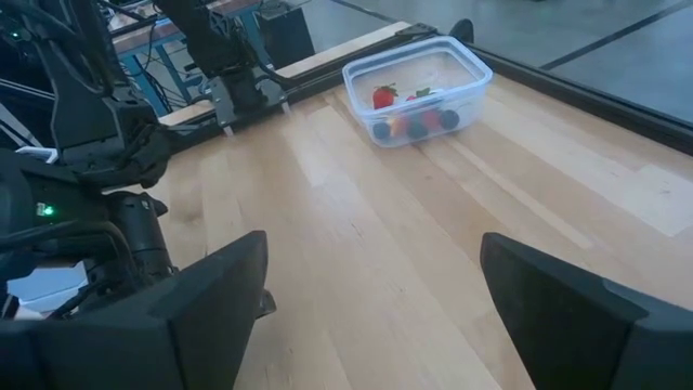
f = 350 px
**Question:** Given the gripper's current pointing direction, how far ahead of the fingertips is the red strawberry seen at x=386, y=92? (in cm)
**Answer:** 44.0

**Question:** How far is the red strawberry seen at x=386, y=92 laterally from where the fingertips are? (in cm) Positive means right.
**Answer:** 4.7

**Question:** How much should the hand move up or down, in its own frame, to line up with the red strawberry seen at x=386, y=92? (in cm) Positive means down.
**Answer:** -1.3

